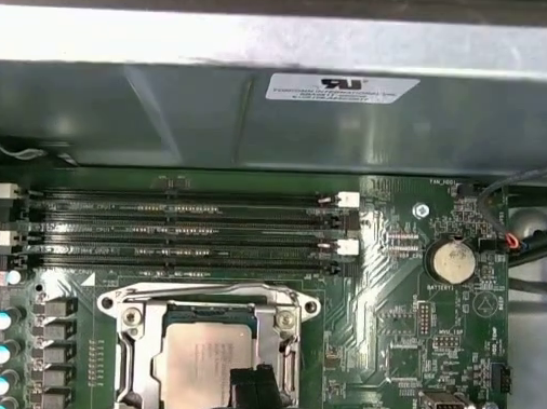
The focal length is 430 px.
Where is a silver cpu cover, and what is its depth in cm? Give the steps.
Position in the image: (173, 363)
Edges: (115, 359), (299, 361)
Apparent size = √((299 - 115)² + (361 - 359)²) = 184 px
Physical size ≈ 8.3 cm
Depth = focal length · physical size / apparent size = 430 · 8.3 / 184 = 19.4 cm
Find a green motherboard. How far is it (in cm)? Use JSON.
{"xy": [399, 257], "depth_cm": 20.2}
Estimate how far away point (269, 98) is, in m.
0.100
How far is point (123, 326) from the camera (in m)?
0.191
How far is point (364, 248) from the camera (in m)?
0.202
